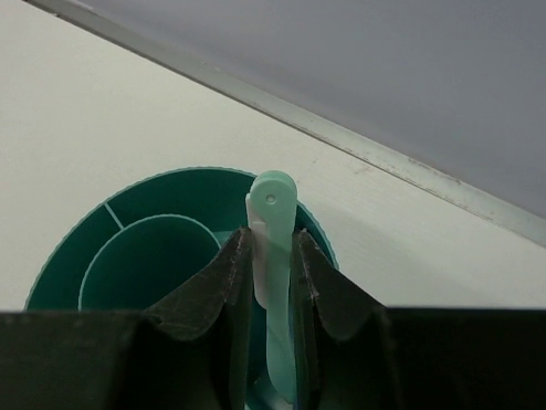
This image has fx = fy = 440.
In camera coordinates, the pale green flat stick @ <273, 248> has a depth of 6.0 in.
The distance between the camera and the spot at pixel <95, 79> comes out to 17.4 in.
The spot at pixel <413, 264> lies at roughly 11.2 in from the camera.
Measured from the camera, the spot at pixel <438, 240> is 11.4 in away.
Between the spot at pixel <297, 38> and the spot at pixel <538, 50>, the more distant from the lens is the spot at pixel <297, 38>.
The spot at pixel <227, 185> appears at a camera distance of 9.3 in.
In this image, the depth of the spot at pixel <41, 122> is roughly 16.5 in.
